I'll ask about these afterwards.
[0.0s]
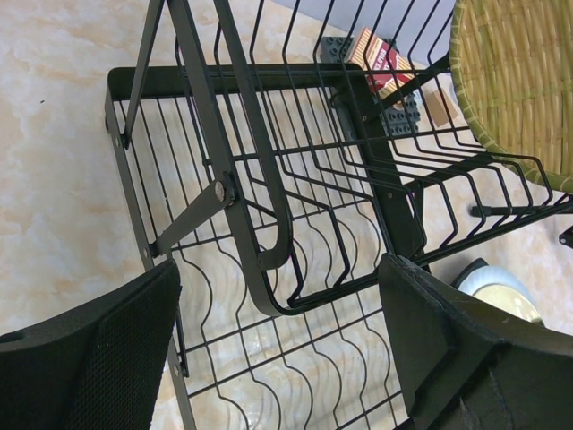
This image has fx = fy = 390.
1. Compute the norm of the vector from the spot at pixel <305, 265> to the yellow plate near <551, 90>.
about 268 millimetres
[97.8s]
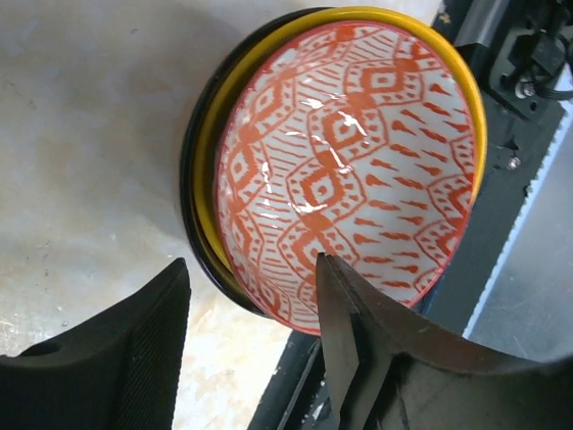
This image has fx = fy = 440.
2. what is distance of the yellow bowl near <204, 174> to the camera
about 158 millimetres
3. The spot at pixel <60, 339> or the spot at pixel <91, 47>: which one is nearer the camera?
the spot at pixel <60, 339>
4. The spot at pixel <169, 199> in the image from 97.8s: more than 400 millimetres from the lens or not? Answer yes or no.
no
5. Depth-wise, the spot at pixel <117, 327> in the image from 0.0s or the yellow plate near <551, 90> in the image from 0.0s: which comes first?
the spot at pixel <117, 327> in the image from 0.0s
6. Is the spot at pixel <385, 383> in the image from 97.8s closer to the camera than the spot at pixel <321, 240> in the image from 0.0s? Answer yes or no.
yes
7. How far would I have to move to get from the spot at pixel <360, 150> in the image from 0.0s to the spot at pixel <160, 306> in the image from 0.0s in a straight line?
about 398 millimetres
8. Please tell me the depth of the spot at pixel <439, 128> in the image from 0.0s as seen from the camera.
about 593 millimetres
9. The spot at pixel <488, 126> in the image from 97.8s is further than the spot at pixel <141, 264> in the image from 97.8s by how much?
about 93 millimetres
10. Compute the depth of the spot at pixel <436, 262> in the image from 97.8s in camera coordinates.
about 185 millimetres
